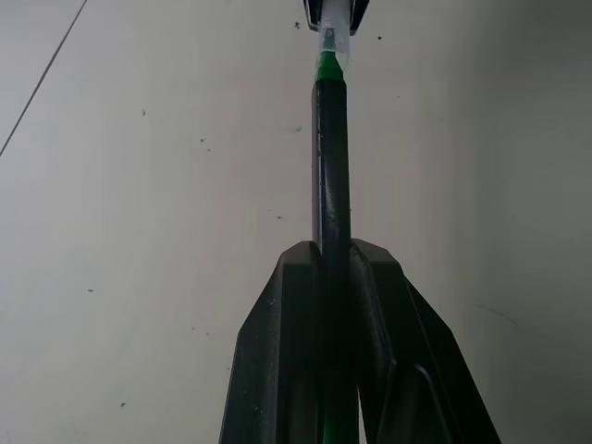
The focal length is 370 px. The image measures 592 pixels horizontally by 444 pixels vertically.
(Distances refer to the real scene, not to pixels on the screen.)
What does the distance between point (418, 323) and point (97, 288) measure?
0.134 m

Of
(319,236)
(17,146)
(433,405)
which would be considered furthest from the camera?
(17,146)

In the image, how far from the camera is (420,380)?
5.9 centimetres

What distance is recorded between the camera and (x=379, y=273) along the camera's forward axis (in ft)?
0.234

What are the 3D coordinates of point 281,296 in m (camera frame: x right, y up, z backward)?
(-0.003, -0.013, -0.067)

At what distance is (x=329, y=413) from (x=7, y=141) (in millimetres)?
232

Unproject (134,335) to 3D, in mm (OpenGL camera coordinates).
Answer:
(-60, -42, -135)

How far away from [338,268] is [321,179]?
0.022m

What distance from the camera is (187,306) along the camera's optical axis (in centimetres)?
13.5

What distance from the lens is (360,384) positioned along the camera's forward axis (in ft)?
0.241

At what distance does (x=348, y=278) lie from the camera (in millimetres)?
83

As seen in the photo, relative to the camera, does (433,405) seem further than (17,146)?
No

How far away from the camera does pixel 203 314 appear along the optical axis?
0.131 metres

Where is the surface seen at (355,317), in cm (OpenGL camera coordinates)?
(1.3, -2.0, -7.7)

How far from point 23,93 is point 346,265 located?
0.243 metres

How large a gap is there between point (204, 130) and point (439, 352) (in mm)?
147

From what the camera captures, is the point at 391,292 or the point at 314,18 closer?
the point at 391,292

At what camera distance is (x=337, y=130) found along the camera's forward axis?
9.3cm

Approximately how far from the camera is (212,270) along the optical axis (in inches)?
5.49

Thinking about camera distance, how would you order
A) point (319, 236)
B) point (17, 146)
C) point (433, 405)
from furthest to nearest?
point (17, 146)
point (319, 236)
point (433, 405)

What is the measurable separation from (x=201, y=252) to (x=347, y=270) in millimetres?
79

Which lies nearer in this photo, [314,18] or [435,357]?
[435,357]

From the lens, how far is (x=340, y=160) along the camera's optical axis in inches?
3.59
